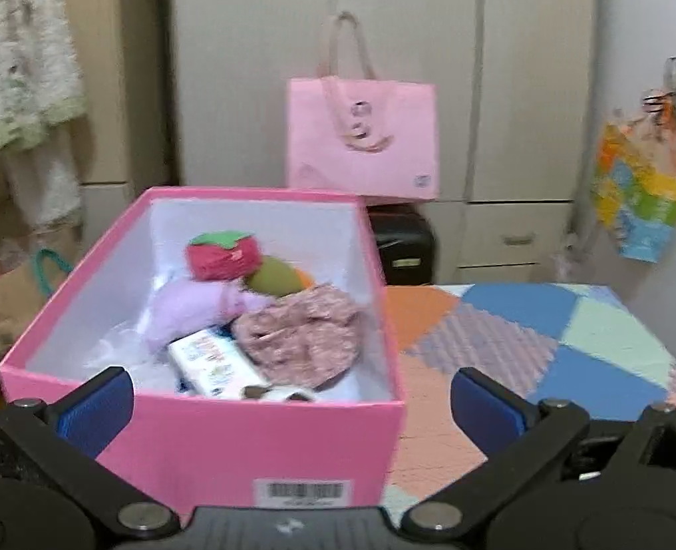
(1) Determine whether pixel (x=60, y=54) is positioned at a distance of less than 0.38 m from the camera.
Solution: no
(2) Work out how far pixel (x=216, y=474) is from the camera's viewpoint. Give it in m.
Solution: 0.230 m
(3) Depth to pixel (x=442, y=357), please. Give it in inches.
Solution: 17.0 in
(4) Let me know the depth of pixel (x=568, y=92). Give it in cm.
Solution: 114.2 cm
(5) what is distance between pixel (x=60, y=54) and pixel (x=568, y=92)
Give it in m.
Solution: 1.244 m
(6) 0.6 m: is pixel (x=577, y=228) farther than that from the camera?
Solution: yes
